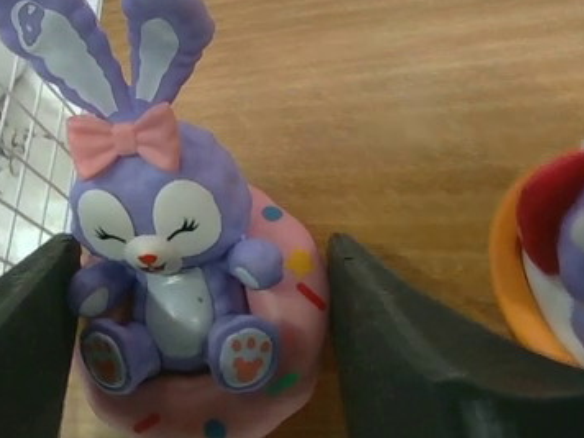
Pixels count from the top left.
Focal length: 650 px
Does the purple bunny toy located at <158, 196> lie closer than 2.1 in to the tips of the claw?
yes

